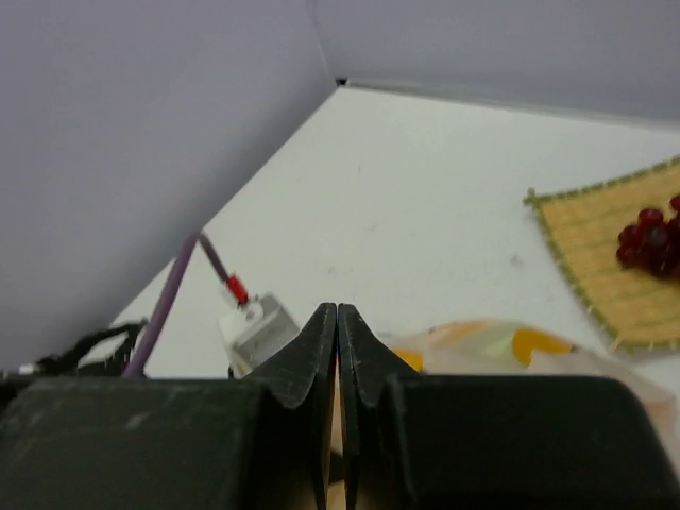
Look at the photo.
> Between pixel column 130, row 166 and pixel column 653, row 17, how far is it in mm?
Approximately 725 millimetres.
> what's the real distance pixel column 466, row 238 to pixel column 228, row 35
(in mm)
Looks like 524 millimetres.
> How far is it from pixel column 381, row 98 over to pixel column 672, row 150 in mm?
Somewhere around 460 millimetres.
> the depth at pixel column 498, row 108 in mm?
Its depth is about 652 millimetres.
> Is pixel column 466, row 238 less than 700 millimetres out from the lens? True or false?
True
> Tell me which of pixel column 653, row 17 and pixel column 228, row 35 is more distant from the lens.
Pixel column 228, row 35 lies farther out.
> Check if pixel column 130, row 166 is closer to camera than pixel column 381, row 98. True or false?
True
